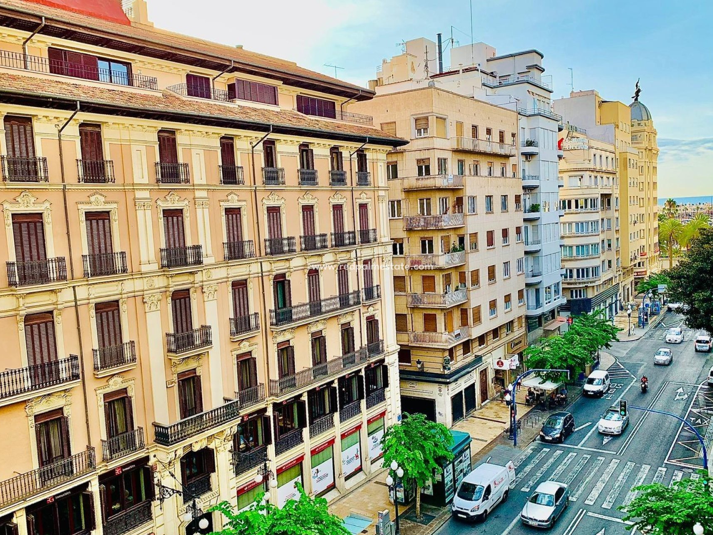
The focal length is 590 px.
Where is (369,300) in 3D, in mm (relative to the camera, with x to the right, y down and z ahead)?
(835, 2115, 37741)

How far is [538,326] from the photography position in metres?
61.6

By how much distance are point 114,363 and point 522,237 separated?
139 ft

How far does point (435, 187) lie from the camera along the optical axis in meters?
44.1

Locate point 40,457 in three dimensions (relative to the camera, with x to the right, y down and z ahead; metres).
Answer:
(-11.53, 6.91, 21.95)

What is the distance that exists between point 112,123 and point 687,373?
5509 cm

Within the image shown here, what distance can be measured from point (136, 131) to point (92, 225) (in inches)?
174

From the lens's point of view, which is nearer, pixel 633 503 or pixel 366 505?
pixel 633 503

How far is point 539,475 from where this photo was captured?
36.1m

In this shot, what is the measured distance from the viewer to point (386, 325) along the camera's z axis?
130 ft

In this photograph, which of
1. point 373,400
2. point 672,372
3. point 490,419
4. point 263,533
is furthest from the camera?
point 672,372

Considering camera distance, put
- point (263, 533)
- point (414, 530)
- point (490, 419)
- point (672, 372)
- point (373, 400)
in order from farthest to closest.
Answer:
point (672, 372), point (490, 419), point (373, 400), point (414, 530), point (263, 533)

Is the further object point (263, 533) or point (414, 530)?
point (414, 530)

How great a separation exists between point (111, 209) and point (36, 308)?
4.85m

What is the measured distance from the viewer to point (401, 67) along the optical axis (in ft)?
202

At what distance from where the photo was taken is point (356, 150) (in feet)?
121

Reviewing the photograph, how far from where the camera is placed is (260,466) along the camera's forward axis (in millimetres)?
29925

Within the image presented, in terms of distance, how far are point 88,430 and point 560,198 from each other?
209 feet

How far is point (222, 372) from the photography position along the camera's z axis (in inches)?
1121

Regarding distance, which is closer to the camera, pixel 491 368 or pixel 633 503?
pixel 633 503

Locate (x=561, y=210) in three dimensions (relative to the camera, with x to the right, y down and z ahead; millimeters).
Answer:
(22746, -6336, 65213)

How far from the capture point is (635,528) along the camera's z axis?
2896 cm

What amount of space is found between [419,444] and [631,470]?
590 inches
